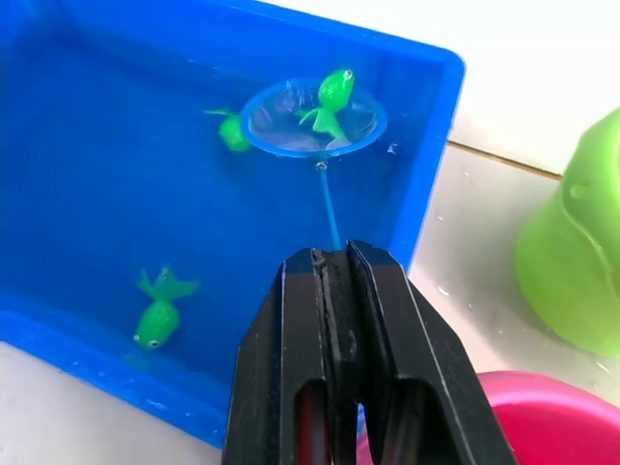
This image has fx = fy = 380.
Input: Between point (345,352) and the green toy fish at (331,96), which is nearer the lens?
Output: point (345,352)
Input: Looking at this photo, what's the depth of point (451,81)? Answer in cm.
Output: 18.6 centimeters
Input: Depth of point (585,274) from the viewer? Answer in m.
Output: 0.140 meters
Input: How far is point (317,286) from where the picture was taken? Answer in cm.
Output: 7.1 centimeters
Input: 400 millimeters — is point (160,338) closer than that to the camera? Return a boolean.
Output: true
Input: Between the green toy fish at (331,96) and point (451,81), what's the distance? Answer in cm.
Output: 6.0 centimeters
